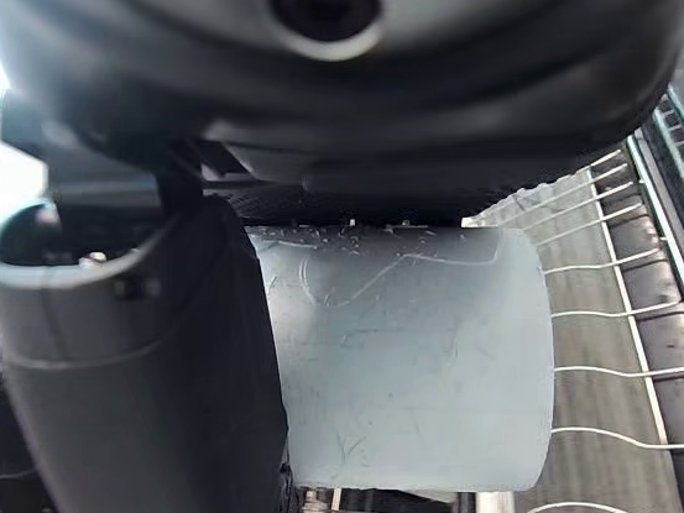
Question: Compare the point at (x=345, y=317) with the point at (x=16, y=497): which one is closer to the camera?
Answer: the point at (x=345, y=317)

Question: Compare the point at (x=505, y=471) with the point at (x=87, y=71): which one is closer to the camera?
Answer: the point at (x=87, y=71)

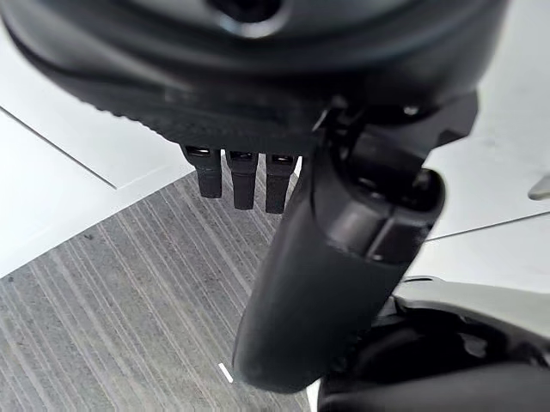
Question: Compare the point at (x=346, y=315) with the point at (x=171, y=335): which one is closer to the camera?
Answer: the point at (x=346, y=315)

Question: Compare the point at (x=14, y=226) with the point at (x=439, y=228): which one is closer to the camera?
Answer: the point at (x=439, y=228)

